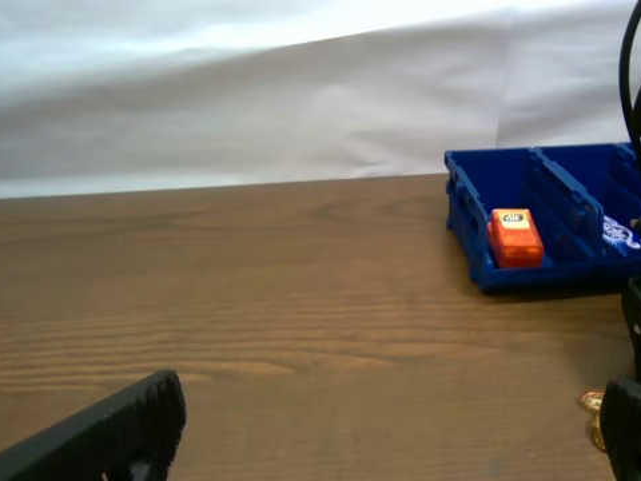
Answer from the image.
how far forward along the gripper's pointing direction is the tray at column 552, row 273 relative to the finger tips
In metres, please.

0.259 metres along the approach axis.

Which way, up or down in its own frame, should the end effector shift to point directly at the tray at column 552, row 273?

Shift down.

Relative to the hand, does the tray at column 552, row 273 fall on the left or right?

My answer: right.

